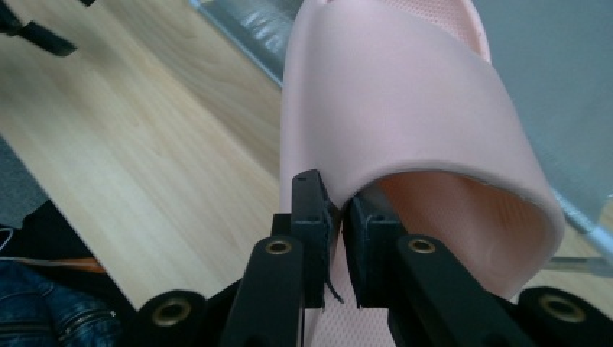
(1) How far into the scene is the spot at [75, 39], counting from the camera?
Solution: About 41.1 cm
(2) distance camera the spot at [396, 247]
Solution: About 6.9 cm
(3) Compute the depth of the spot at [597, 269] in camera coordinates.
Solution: About 18.4 cm
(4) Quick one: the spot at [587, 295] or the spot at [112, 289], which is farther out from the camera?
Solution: The spot at [112, 289]
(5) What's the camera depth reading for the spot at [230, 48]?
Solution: About 40.9 cm
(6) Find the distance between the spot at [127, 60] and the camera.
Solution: About 40.4 cm
